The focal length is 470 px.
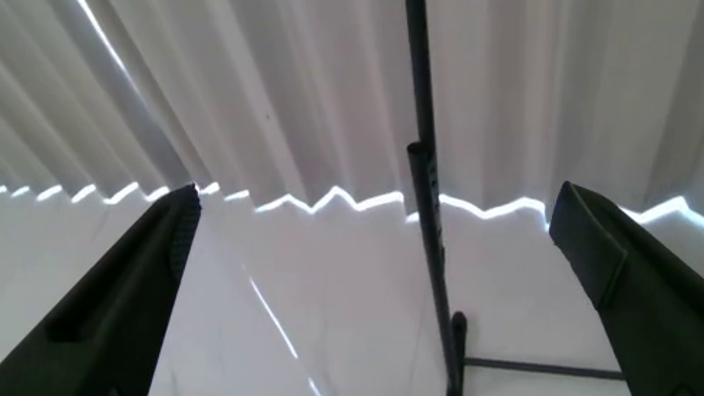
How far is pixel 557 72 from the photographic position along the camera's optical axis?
1139 mm

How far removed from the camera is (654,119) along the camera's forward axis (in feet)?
3.804

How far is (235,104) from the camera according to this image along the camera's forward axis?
1.432m

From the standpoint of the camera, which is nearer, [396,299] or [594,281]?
[594,281]

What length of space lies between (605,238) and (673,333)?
45mm

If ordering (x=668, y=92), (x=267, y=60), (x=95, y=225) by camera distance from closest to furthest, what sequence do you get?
(x=668, y=92) → (x=267, y=60) → (x=95, y=225)

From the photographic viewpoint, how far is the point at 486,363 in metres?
1.151

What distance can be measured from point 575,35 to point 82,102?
4.924 feet

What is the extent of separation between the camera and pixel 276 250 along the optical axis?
1552mm

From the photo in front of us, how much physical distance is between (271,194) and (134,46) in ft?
2.122

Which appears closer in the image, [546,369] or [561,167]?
[546,369]

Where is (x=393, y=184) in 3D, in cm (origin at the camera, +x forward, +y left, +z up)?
(153.4, -13.7, 4.3)

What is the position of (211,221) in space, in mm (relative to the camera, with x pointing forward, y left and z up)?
(1681, 508, -87)

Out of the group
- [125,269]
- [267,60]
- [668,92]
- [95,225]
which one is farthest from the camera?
[95,225]

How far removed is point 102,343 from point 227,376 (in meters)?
1.262

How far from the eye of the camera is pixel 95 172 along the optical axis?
1.829 metres

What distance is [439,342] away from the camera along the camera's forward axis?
1.219m

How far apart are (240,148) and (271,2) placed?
52.8 centimetres

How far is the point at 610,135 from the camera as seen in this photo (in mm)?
1244

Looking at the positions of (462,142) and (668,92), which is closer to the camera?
(668,92)

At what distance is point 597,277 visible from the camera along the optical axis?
18.2 cm

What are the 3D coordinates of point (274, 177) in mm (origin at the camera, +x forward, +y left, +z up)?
(1644, 271, 72)

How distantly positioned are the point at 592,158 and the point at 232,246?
1152mm
